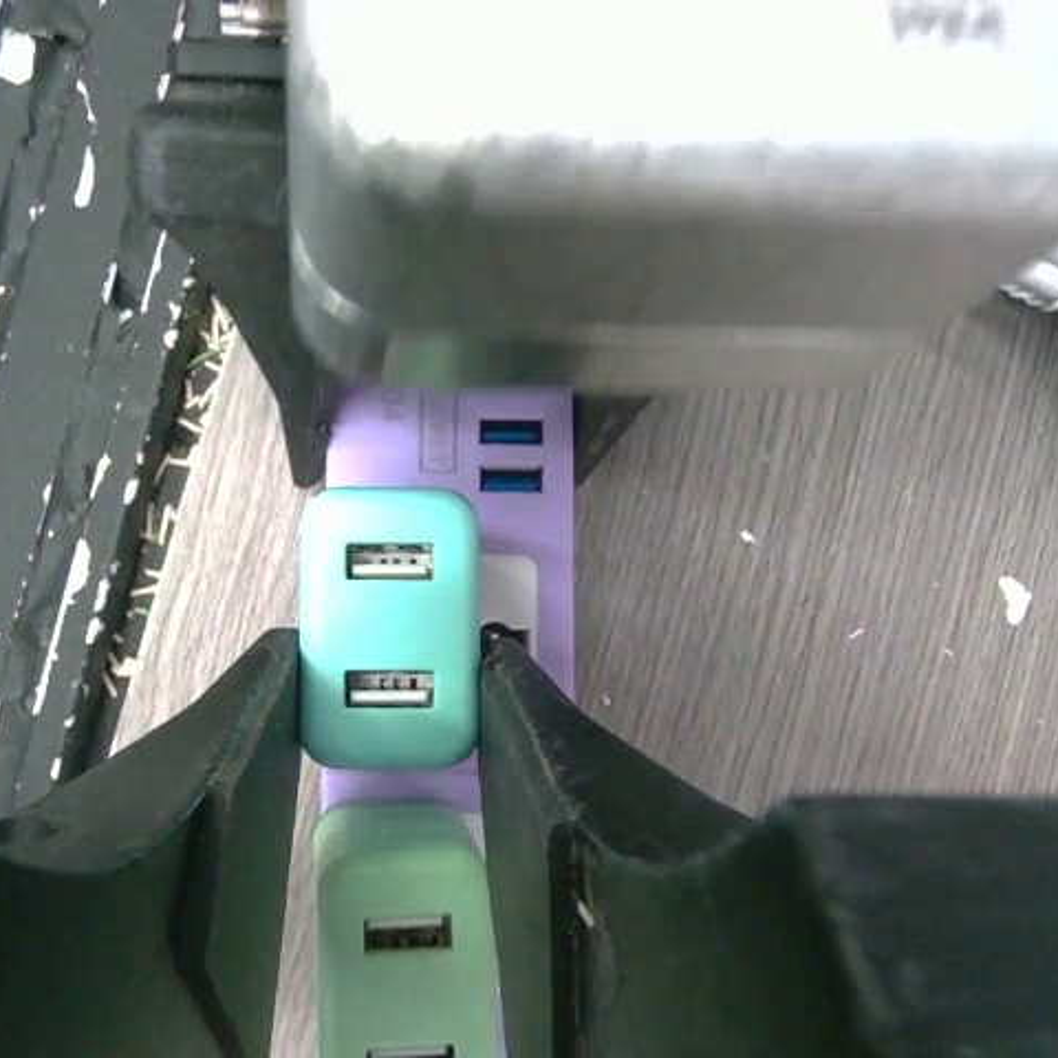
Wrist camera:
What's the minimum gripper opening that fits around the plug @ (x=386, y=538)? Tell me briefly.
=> 25 millimeters, roughly.
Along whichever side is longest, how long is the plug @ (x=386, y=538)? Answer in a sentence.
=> It's 39 millimeters long.
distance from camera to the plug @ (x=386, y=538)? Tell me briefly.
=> Roughly 135 millimeters from the viewpoint.
